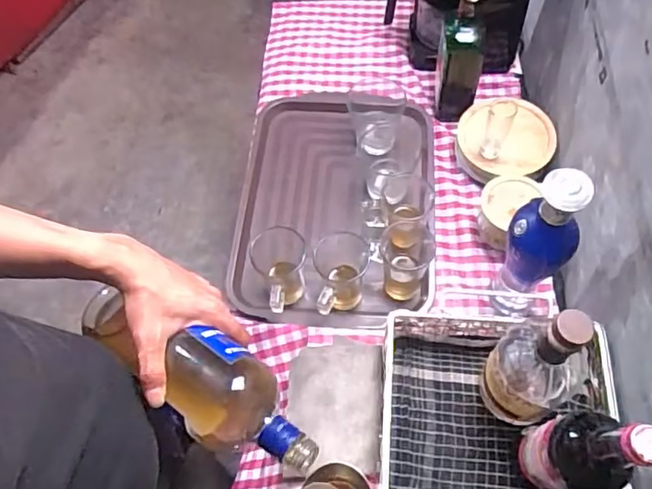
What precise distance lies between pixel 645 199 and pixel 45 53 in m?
2.04

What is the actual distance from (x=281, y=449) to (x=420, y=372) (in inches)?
10.34

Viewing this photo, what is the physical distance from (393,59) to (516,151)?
0.31m

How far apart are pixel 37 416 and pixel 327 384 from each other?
36.1 cm

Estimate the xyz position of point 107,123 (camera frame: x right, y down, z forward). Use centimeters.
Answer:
(-75.1, -42.0, 190.8)

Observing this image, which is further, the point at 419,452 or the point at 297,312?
the point at 297,312

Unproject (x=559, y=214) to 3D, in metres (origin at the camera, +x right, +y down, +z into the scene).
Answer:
(0.254, -0.033, 0.566)

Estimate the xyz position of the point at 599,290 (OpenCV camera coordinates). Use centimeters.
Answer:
(34.0, 5.7, 64.4)

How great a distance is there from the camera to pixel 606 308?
62.3 centimetres

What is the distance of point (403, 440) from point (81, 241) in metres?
0.41

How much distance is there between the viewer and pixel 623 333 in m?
0.58

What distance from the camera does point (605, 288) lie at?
2.072ft

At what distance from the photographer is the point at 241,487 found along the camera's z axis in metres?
0.68

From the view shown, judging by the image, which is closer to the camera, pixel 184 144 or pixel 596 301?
pixel 596 301

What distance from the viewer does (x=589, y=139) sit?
70.3 centimetres

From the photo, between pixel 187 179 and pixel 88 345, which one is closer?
pixel 88 345

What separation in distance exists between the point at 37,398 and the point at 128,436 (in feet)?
0.31

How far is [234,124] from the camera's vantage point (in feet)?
5.94

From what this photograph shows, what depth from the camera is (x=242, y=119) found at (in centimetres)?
180.5

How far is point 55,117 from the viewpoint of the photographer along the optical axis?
1915 mm

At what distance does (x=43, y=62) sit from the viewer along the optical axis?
1968 millimetres

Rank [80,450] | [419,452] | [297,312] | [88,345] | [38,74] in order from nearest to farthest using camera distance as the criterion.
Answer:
[80,450] → [88,345] → [419,452] → [297,312] → [38,74]

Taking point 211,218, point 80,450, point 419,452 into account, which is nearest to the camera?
point 80,450
